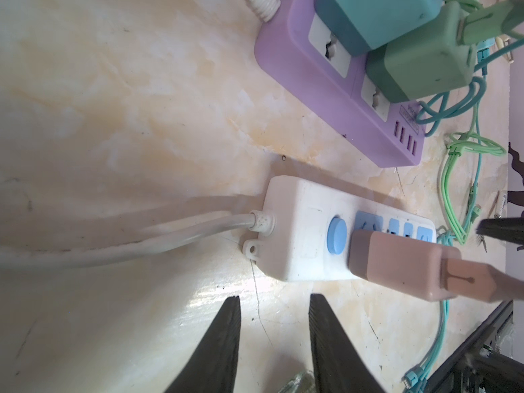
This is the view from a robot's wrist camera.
If this photo were rotated 360 degrees, which side would the purple power strip be on, left or right?
Right.
Would packing the purple power strip away shrink the tally of items right of the gripper in the camera's view?
Yes.
Dragging both straight at the camera, does the purple power strip reach it after the teal plug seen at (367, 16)?
Yes.
Which way must the camera pan, right or left, for the teal plug to arrive at the middle of the frame?
Right.
If a printer prints this photo starting from its top edge, which of the round blue button seen at (335, 238) or the teal plug gets printed first?
The teal plug.
In a left-to-right mirrored copy of this picture, which half holds the teal plug: left or right?
Left.
